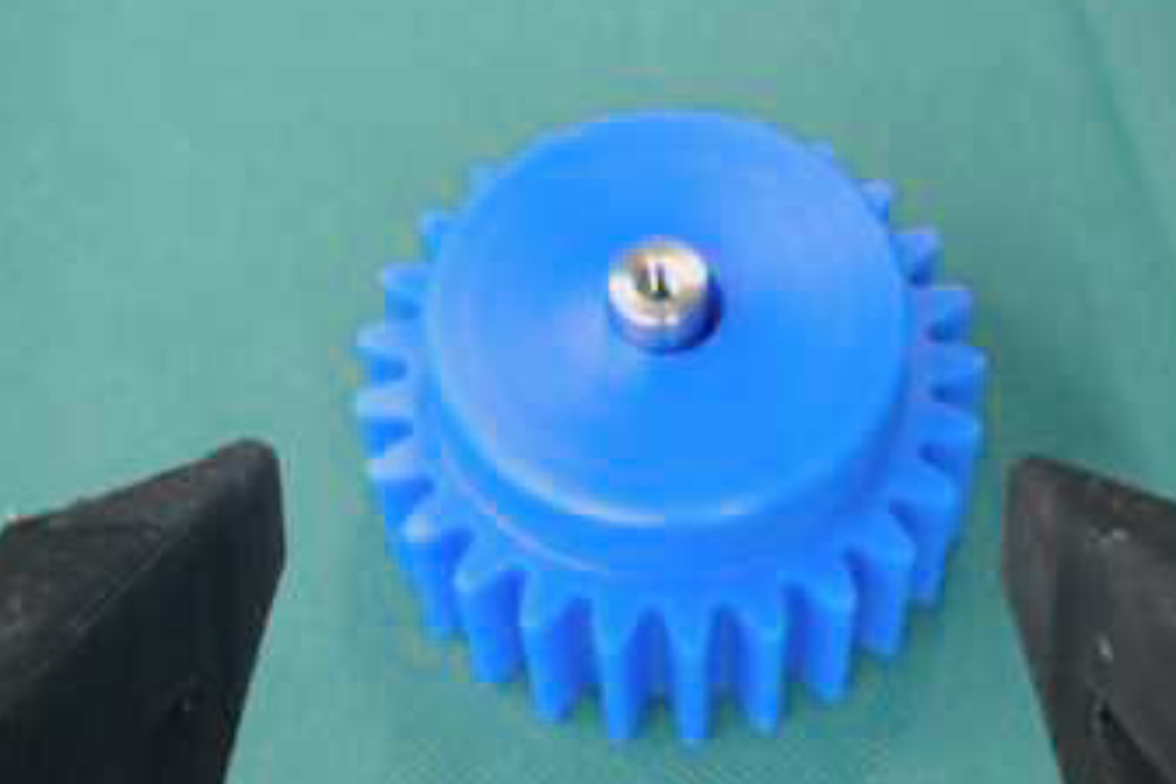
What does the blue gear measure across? 7.8 cm
